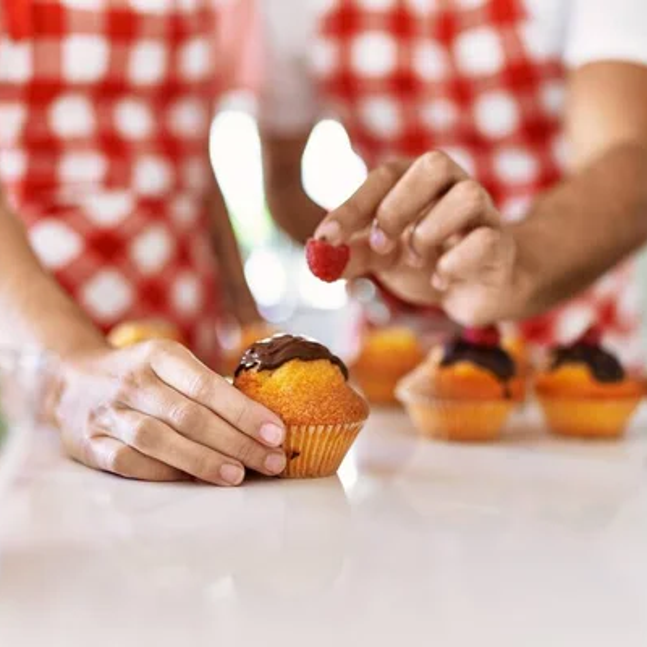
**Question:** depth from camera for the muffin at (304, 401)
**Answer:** Approximately 853 millimeters.

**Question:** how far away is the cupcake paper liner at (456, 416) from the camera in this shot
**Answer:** Approximately 1004 millimeters.

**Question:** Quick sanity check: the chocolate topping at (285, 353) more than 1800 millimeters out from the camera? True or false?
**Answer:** False.

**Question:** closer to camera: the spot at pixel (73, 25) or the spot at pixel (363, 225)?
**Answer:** The spot at pixel (363, 225).

